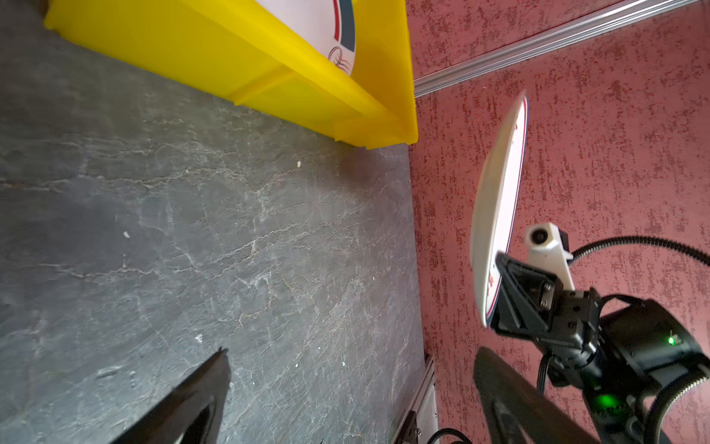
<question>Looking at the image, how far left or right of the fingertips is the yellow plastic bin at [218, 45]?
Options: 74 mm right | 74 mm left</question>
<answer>74 mm left</answer>
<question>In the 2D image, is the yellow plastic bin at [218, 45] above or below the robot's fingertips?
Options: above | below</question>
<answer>above</answer>
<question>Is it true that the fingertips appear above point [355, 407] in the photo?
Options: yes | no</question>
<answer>yes</answer>
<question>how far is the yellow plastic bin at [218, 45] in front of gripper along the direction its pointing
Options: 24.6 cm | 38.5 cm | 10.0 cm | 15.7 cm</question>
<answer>10.0 cm</answer>
